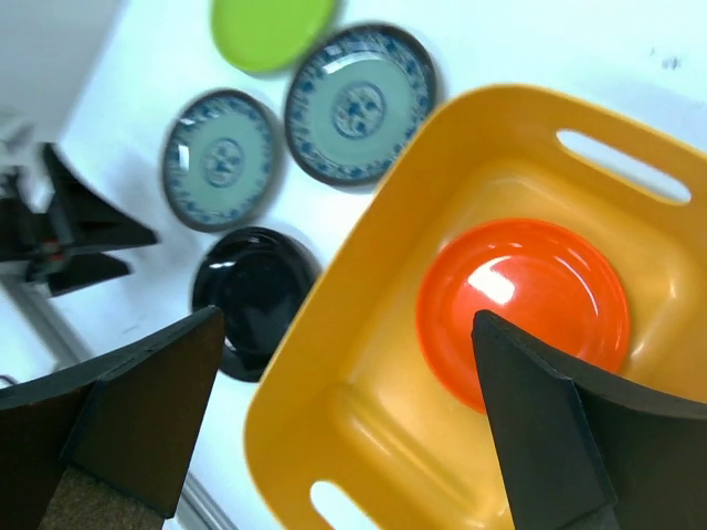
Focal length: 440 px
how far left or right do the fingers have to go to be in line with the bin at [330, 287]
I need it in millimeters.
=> left 17 millimeters
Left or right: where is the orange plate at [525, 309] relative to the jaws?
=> right
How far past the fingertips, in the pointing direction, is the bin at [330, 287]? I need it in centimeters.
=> 9.3 centimeters
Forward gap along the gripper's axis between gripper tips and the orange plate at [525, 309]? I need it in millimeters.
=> 102 millimeters
